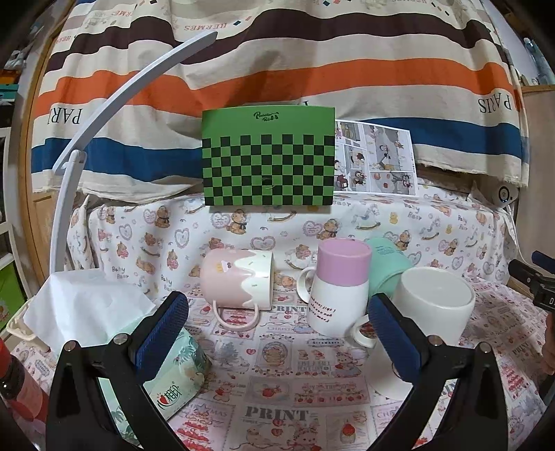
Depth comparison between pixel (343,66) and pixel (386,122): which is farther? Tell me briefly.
Pixel (386,122), I'd say.
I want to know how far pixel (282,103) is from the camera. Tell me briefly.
Roughly 35.5 centimeters.
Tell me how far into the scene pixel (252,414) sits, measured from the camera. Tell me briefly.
Around 13.4 centimeters.
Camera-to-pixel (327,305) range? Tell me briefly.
The depth is 22.8 centimeters.
